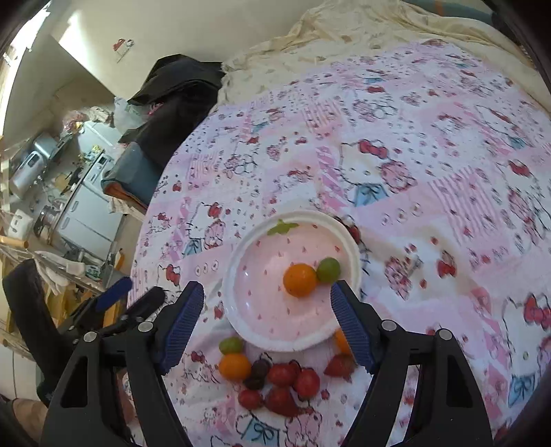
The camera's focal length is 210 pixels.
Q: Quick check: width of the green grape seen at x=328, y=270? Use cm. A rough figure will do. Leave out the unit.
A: 3
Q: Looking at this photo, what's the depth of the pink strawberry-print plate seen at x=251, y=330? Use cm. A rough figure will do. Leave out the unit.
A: 26
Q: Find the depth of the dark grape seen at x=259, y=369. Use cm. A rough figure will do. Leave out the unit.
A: 22
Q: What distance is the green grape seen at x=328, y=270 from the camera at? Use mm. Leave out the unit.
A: 245
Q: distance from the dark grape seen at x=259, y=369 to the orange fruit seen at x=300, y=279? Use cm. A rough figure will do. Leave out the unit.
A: 13
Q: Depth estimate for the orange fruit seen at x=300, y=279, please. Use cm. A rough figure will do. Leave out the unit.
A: 25
